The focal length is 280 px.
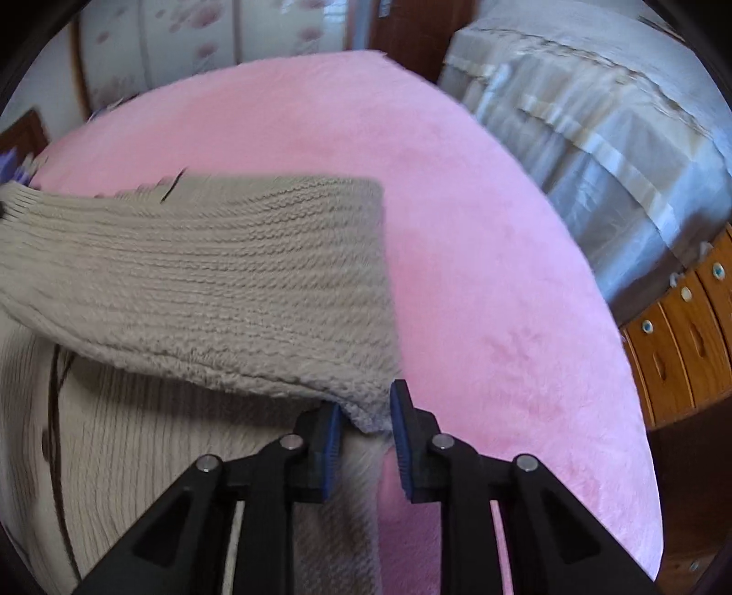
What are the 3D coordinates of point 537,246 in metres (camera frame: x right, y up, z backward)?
(0.159, 0.063, -0.218)

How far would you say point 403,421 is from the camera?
0.288 ft

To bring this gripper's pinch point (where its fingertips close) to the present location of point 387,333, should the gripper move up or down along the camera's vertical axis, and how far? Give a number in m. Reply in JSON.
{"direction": "up", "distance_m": 0.026}

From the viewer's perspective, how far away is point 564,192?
24.96 inches

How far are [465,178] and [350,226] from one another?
0.540 ft

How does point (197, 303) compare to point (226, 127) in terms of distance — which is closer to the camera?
point (197, 303)

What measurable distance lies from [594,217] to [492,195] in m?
0.642

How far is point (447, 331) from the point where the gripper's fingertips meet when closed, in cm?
6.4

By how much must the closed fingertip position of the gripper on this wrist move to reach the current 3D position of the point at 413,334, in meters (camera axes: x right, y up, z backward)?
(0.026, 0.024, -0.032)

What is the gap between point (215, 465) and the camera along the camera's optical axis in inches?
2.47

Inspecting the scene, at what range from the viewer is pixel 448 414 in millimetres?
139

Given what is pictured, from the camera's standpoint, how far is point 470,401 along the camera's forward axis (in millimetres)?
143

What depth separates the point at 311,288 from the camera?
0.152 meters

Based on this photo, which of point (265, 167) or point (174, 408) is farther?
point (265, 167)

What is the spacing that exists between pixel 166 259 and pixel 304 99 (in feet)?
1.266

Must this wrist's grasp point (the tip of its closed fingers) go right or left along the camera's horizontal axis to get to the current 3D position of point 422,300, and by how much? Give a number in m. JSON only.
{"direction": "right", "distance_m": 0.034}

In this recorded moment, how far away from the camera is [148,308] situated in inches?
5.41

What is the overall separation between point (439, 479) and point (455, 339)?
0.107 m

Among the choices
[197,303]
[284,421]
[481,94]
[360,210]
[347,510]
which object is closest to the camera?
[347,510]

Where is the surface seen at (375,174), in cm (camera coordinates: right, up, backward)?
(0.9, 13.1, -24.0)

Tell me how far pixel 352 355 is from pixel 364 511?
7.5cm

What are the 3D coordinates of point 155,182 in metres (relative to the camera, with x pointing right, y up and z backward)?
(-0.251, 0.157, -0.233)

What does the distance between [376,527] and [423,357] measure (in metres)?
0.097

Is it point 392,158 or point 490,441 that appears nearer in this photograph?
point 490,441

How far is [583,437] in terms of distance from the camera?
0.131m

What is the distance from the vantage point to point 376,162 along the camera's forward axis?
0.827 feet

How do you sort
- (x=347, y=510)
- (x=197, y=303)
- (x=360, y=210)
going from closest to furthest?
1. (x=347, y=510)
2. (x=197, y=303)
3. (x=360, y=210)
